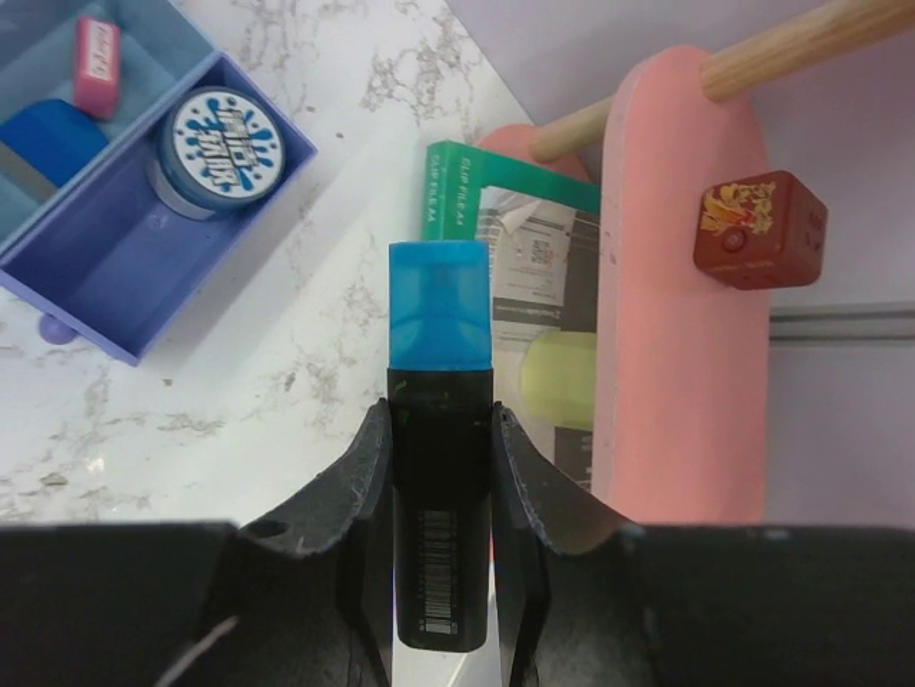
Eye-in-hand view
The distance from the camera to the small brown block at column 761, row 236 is 0.329 m.
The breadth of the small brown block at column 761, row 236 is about 0.073 m.
